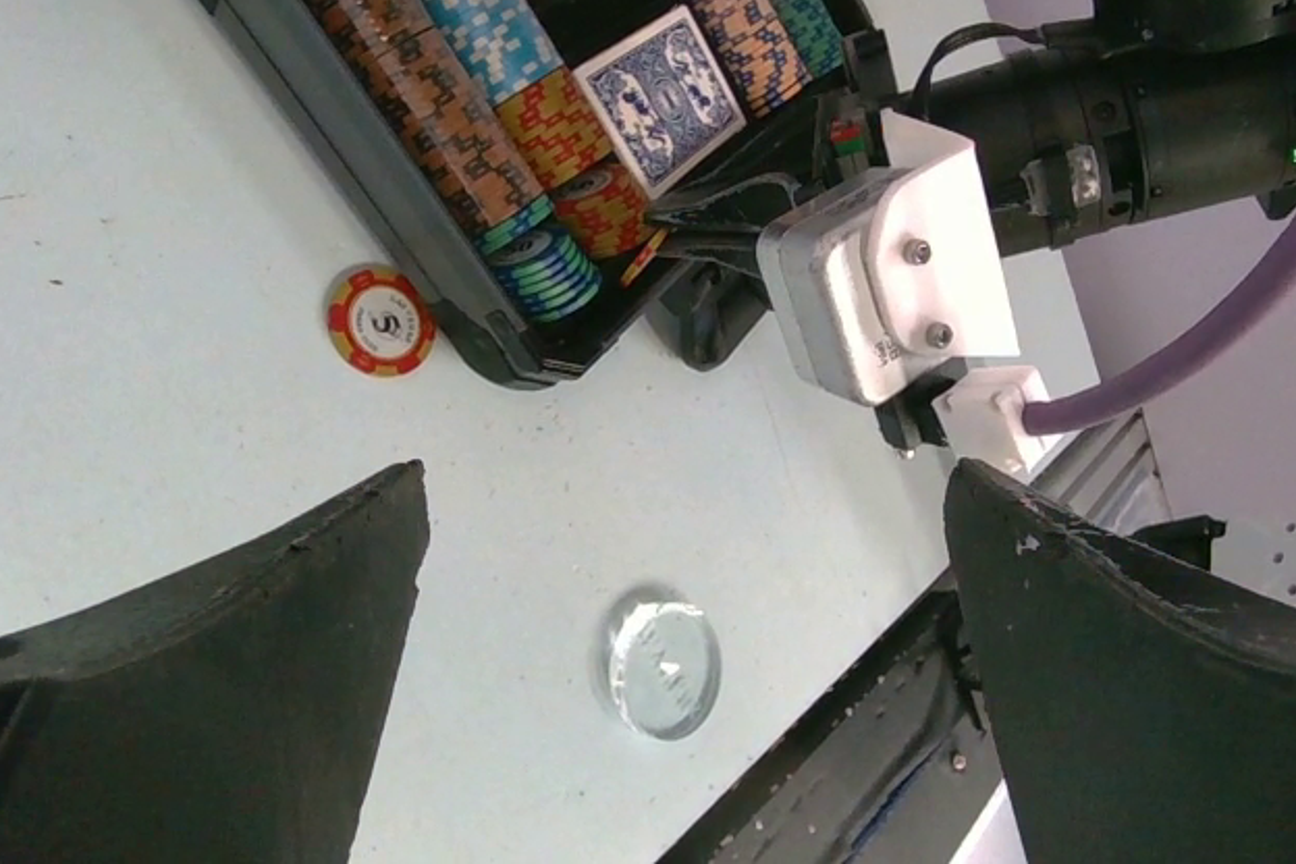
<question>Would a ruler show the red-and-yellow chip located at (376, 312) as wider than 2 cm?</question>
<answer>Yes.</answer>
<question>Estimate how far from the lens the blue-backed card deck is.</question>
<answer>The distance from the camera to the blue-backed card deck is 41.0 cm.</answer>
